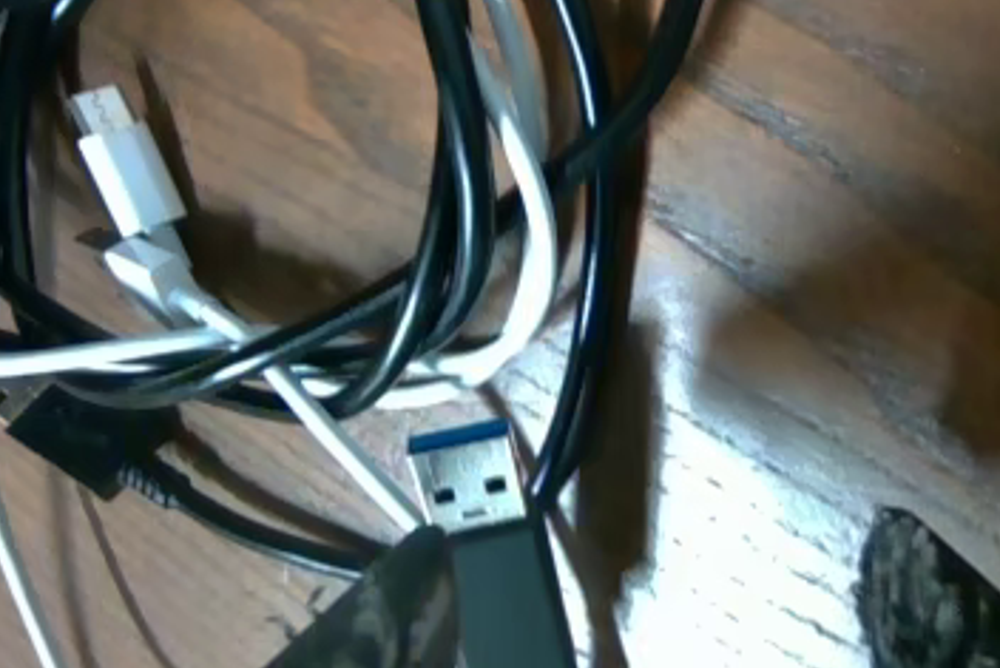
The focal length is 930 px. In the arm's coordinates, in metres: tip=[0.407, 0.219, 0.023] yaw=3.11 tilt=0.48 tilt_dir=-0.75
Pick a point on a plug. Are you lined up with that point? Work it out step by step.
Plug: at (518, 666)
Spot straight below the gripper: (721, 520)
Error right in the picture ≈ -0.020 m
Error up in the picture ≈ -0.015 m
Picture right, in the arm's axes = (cos(yaw), sin(yaw)) = (cos(3.11), sin(3.11)) = (-1.000, 0.032)
Picture up, in the arm's axes = (-sin(yaw), cos(yaw)) = (-0.032, -1.000)
Move = error right × picture right + error up × picture up = -0.020 × (-1.000, 0.032) + (-0.015) × (-0.032, -1.000) = (0.020, 0.014) m
Goal = tip + move = (0.407, 0.219) + (0.020, 0.014) = (0.427, 0.233) m
Distance to move = √(0.020² + 0.014²) = 0.024 m
Lined up (within 0.02 m)? 0.024 ≥ 0.02, so no
